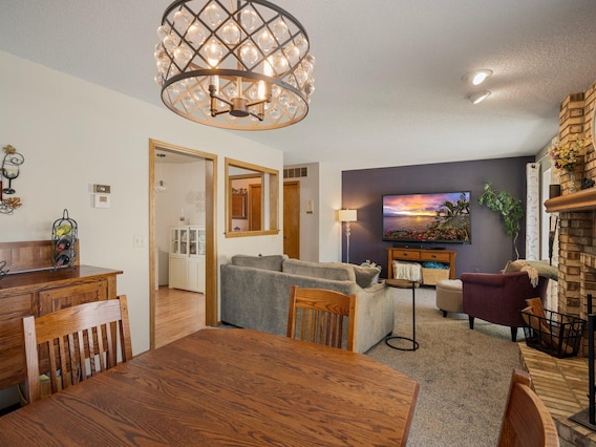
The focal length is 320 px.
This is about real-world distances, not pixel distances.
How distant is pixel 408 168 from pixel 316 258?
8.56 feet

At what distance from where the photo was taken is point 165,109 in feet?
10.7

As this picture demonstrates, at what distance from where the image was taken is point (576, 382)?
2.12 meters

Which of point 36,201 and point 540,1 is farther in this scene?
point 36,201

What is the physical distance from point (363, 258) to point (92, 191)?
5.44 m

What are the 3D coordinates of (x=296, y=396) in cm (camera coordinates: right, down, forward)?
(-1, 57, 106)

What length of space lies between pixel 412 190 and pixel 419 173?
35 cm

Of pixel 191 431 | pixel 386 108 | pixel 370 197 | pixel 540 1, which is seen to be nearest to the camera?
pixel 191 431

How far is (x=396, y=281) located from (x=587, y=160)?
6.08 ft

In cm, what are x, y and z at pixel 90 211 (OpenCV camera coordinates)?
(-171, -10, 268)

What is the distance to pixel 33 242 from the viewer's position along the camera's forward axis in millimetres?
2315

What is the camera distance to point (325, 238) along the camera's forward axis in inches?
263

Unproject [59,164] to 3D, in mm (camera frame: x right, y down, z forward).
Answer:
(-1825, -454, 2488)

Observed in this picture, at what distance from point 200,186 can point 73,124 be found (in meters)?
3.37

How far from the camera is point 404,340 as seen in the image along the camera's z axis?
3.46 meters

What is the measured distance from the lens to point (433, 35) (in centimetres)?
196

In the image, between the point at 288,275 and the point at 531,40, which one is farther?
the point at 288,275

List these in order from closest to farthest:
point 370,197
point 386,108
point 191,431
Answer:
point 191,431, point 386,108, point 370,197

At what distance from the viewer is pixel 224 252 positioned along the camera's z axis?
405 cm

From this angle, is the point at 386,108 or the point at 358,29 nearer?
the point at 358,29

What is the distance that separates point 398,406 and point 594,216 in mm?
2506

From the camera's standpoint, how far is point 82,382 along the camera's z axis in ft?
3.75

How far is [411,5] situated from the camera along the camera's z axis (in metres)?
1.69
